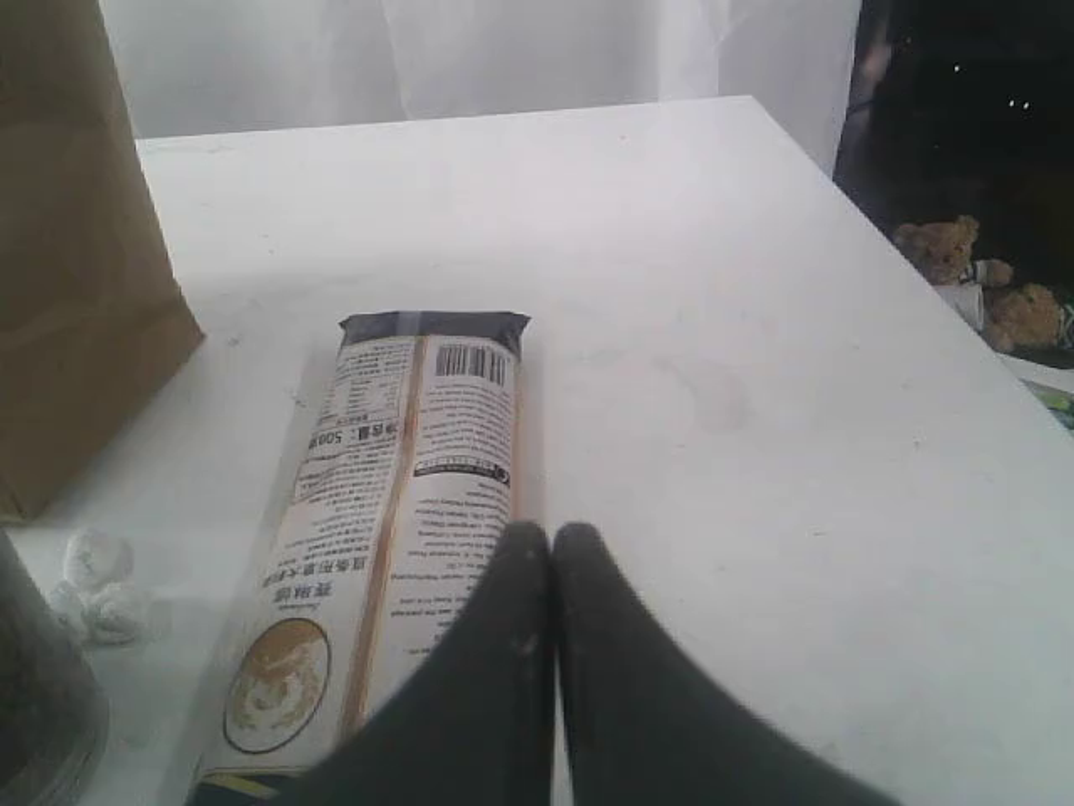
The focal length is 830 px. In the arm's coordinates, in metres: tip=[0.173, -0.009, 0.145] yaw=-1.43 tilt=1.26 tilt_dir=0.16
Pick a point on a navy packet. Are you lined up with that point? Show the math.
Navy packet: pixel (413, 487)
Going straight down, the gripper lands: below the image
Offset right in the image ≈ -0.050 m
Offset up in the image ≈ 0.140 m
Image right, in the arm's axes = (cos(yaw), sin(yaw)) = (cos(-1.43), sin(-1.43)) = (0.140, -0.990)
Image up, in the arm's axes = (-sin(yaw), cos(yaw)) = (0.990, 0.140)
Move = offset right × image right + offset up × image up = -0.050 × (0.140, -0.990) + 0.140 × (0.990, 0.140) = (0.132, 0.069) m
New position = tip + move = (0.173, -0.009) + (0.132, 0.069) = (0.305, 0.060) m
Length of the move = √(0.132² + 0.069²) = 0.149 m
Lined up (within 0.02 m)? 0.149 ≥ 0.02, so no
